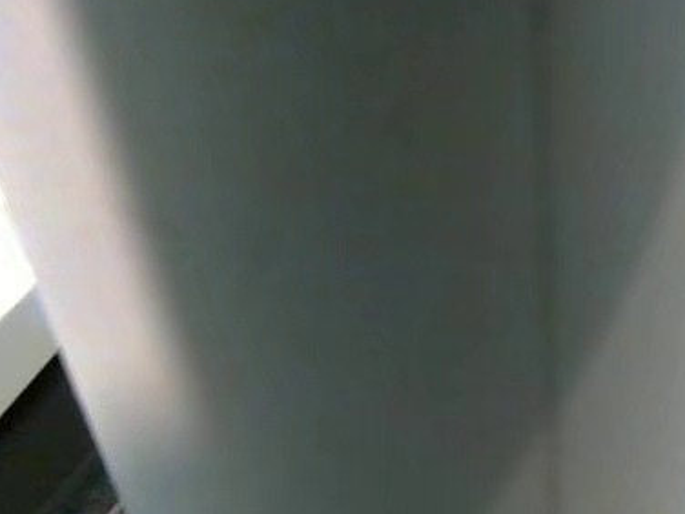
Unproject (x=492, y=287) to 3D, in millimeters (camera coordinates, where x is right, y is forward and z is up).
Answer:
(9, 46, -2)

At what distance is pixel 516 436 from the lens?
0.051m

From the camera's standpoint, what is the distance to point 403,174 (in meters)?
0.043

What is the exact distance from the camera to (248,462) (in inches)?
2.09

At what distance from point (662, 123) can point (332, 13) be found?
23 mm

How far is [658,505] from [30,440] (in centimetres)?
28.2

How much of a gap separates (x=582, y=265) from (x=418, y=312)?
0.037 ft

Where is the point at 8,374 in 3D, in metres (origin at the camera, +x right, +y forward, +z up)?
(-0.134, 0.295, -0.047)

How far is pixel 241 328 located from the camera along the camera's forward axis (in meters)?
0.049

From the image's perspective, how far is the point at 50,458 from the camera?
28.5cm

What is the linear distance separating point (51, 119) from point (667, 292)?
0.145 ft

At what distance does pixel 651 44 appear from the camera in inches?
1.74

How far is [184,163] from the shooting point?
45 millimetres

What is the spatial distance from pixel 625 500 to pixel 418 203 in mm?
30

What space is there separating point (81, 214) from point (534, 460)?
3.6 centimetres

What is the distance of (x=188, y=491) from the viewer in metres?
0.058

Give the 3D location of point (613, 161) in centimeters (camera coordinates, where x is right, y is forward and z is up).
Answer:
(1.7, 4.6, 0.6)

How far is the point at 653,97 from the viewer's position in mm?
46
